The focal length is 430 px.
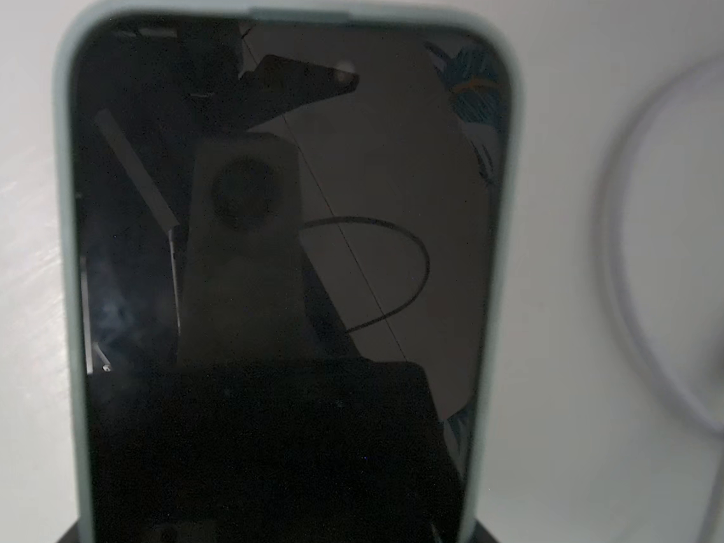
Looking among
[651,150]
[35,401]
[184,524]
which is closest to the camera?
[184,524]

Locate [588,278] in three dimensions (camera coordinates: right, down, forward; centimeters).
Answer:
(5.2, 0.2, 11.6)

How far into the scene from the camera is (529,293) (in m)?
0.114

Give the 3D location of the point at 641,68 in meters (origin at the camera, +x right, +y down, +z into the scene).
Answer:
(0.060, -0.042, 0.113)

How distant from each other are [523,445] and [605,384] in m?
0.024

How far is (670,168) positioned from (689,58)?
0.022 meters

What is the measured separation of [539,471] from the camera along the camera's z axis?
12.0 centimetres

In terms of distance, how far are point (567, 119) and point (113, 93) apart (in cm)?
9.7

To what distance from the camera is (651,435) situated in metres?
0.124

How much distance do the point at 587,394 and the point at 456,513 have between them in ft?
0.181

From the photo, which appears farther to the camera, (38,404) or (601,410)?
(601,410)

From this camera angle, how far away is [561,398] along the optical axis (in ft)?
0.390

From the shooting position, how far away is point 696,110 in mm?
116

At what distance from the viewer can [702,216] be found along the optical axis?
12.0cm

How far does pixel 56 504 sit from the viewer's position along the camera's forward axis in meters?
0.097

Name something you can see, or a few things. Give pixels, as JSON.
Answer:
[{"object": "phone", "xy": [280, 307]}]

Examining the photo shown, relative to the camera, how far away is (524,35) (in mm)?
107
